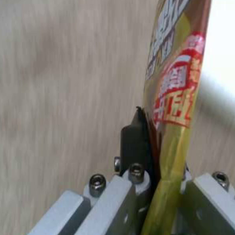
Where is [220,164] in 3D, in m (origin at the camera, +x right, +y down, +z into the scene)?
(0.088, 0.030, 0.161)

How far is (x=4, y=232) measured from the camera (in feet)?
0.524

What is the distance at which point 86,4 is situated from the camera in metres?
0.265

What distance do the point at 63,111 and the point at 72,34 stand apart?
85 millimetres

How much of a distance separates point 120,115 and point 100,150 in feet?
0.111

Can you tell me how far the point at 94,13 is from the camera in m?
0.257

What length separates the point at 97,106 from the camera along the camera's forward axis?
0.201 meters

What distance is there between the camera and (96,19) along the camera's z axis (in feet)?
0.829

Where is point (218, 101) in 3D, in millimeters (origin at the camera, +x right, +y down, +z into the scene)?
(91, -11, 168)

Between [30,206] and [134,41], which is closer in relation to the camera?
[30,206]

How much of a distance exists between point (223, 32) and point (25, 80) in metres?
0.214

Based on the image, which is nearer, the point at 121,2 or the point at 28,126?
the point at 28,126

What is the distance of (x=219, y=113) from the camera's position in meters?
0.167

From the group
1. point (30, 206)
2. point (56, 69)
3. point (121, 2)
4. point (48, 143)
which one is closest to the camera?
point (30, 206)

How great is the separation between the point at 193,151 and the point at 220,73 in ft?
0.195

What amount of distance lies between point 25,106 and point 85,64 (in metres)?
0.073

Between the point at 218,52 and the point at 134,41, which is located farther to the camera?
the point at 134,41

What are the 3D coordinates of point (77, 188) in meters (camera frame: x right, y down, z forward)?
(-0.034, 0.046, 0.169)

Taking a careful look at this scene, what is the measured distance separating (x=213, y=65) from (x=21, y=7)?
0.252 meters

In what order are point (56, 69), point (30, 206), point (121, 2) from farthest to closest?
point (121, 2)
point (56, 69)
point (30, 206)

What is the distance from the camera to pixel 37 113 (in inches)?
7.99

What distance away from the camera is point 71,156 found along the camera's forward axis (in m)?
0.181

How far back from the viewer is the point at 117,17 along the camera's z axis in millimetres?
252
